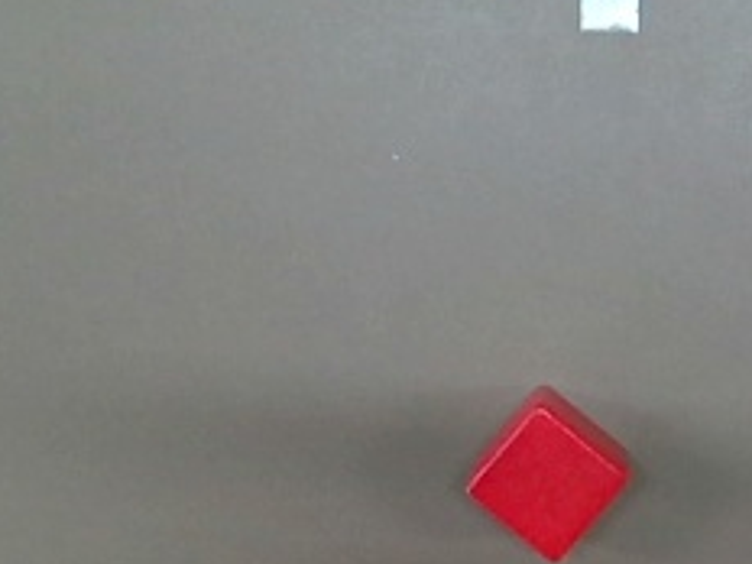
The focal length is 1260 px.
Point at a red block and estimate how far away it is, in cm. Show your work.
Location: (552, 471)
Endpoints: (499, 432), (599, 514)
Span in the image = sqrt((599 - 499)**2 + (514 - 432)**2) = 129 px
Real span ~ 5.3 cm
Distance from the camera = focal length * real span / span in the image = 1260 * 5.3 / 129 = 51.8 cm
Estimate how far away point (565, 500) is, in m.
0.512
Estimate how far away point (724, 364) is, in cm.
54.6
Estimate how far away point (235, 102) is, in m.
0.529
